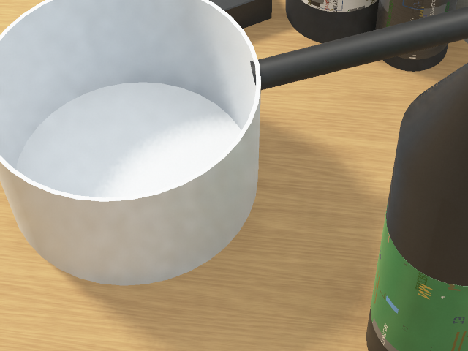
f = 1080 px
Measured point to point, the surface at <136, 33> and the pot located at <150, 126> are 0.076 metres apart.
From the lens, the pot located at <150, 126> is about 0.869 metres away.
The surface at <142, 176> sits 0.840 metres from the camera.
